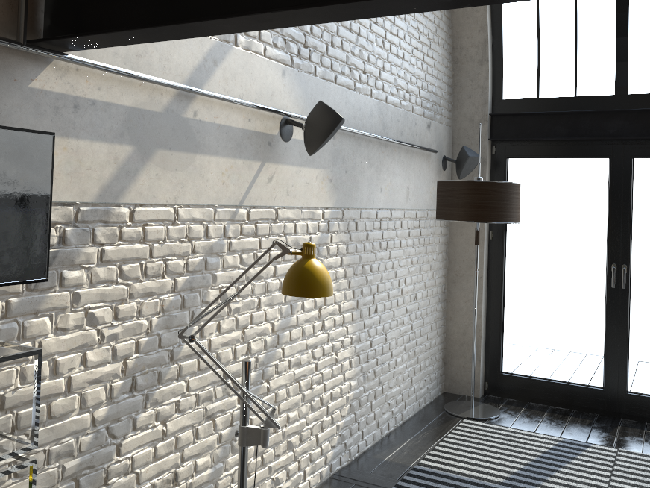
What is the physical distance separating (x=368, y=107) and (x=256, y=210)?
1.53m

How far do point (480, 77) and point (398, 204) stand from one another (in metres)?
1.80

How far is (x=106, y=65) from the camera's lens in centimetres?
239

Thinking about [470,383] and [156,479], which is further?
[470,383]

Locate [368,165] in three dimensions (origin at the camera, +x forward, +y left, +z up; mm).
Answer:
(4613, -307, 553)

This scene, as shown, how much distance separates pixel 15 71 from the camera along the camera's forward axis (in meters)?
2.12

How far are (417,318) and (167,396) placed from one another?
3090 millimetres

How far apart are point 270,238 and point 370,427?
2.00 m

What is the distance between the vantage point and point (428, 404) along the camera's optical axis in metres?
6.00

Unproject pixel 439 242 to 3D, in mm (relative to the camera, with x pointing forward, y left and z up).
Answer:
(6098, -1052, 13)

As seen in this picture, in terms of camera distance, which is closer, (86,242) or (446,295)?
(86,242)

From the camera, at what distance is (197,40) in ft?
9.55

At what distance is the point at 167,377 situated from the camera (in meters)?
2.91

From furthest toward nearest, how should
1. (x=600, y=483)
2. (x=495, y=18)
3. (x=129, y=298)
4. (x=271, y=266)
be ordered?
(x=495, y=18) → (x=600, y=483) → (x=271, y=266) → (x=129, y=298)

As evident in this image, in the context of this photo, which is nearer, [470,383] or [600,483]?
[600,483]

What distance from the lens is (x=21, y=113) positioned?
7.08 feet

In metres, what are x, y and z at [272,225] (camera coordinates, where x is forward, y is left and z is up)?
(3.57, 0.28, 0.10)

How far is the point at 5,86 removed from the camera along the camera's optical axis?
2098mm

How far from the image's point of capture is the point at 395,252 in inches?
202

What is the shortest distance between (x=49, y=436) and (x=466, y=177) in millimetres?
4659

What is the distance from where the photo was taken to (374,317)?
16.0 feet

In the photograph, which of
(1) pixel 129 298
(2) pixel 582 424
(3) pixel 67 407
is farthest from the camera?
(2) pixel 582 424

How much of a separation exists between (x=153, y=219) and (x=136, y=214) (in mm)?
109
